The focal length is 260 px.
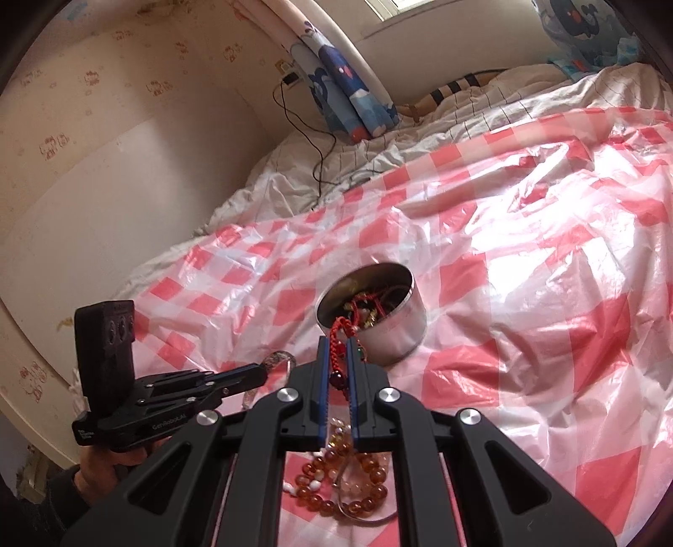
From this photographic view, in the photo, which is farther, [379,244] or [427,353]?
[379,244]

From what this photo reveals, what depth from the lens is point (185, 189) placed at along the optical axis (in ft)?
2.55

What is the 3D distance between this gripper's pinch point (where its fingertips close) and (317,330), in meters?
0.18

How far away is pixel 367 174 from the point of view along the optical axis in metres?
0.62

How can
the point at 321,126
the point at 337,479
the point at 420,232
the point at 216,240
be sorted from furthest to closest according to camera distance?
1. the point at 321,126
2. the point at 216,240
3. the point at 420,232
4. the point at 337,479

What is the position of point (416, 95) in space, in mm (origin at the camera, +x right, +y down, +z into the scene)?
(290, -692, 742)

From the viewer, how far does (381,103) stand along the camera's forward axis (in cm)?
72.3

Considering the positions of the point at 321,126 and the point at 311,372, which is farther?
the point at 321,126

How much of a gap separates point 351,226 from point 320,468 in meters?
0.37

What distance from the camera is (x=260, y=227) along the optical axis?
68.6cm

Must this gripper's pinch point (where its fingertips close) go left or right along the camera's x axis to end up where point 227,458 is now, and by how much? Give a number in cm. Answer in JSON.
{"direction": "left", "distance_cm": 3.5}

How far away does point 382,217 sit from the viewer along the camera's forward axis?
0.36 meters

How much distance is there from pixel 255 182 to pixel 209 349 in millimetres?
611

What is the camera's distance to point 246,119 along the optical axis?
3.302 feet

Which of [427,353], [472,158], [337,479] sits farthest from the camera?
[472,158]

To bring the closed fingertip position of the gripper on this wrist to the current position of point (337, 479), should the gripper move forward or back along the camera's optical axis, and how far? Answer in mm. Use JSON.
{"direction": "forward", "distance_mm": 25}

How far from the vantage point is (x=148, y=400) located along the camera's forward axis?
0.14 metres

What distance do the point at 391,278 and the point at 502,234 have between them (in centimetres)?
13.4

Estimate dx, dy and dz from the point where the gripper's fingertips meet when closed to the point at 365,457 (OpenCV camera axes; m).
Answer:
(0.018, 0.086, 0.022)

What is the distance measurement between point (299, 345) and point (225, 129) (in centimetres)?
107.3

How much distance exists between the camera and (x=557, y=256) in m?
0.16

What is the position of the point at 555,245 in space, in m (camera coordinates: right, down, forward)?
(0.202, -0.034, 0.174)

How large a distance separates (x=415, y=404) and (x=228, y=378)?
0.541 feet

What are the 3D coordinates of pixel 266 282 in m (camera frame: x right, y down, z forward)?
(-0.128, -0.001, 0.457)

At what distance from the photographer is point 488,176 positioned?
30.4 centimetres

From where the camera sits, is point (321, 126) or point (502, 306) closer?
point (502, 306)

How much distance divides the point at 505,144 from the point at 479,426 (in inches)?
17.84
